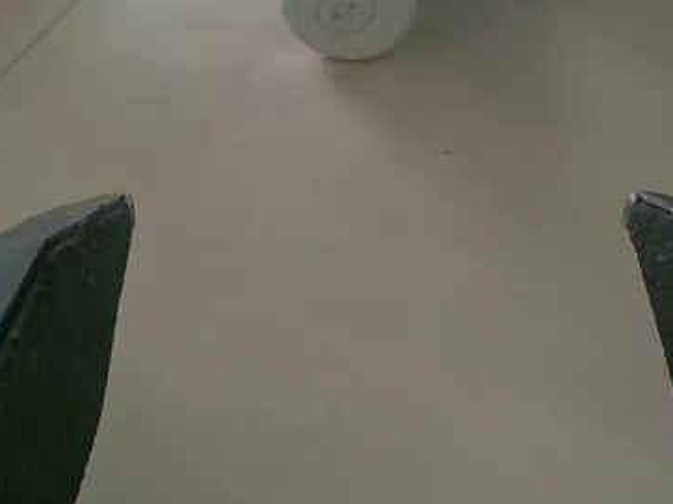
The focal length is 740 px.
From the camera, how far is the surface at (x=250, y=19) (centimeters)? It's roughly 32.6 cm from the lens.
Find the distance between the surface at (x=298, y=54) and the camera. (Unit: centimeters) Around 31.3 cm.
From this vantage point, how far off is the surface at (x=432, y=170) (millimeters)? I'd estimate 276 mm.
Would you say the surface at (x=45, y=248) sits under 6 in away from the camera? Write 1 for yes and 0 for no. 1
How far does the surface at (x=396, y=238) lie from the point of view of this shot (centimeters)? About 26.0 cm from the camera.
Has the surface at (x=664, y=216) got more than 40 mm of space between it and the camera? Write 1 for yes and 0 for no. 1
